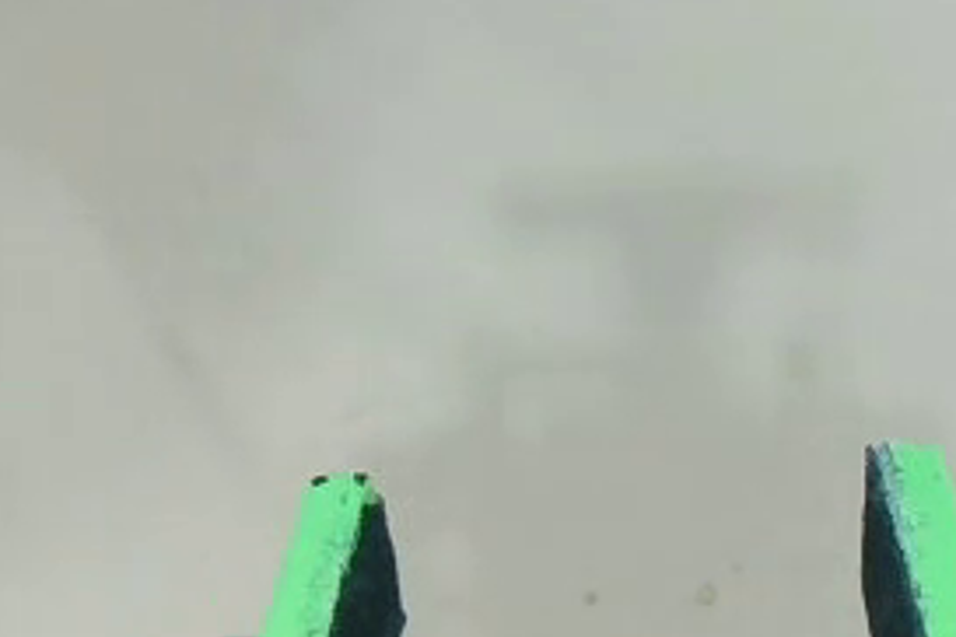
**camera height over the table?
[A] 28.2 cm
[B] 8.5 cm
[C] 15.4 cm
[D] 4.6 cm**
A

